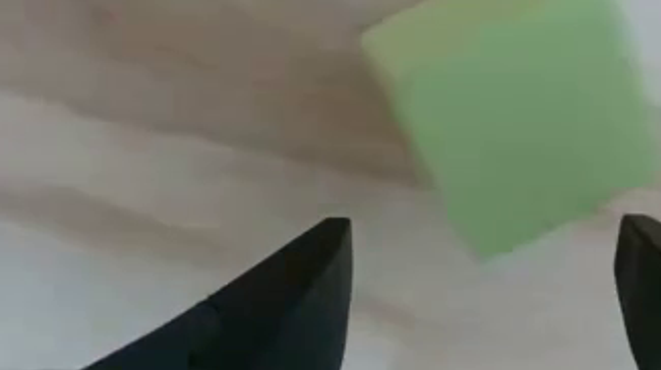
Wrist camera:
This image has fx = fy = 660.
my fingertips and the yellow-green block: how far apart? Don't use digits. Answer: four centimetres
